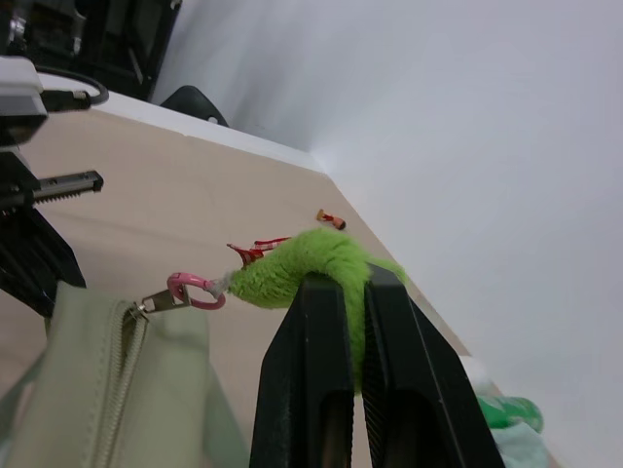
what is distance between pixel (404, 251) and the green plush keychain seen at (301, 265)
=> ~0.722 m
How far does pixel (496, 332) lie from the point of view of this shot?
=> Roughly 0.634 m from the viewpoint.
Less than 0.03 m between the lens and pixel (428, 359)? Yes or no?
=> no
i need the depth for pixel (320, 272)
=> It's 0.085 m away.
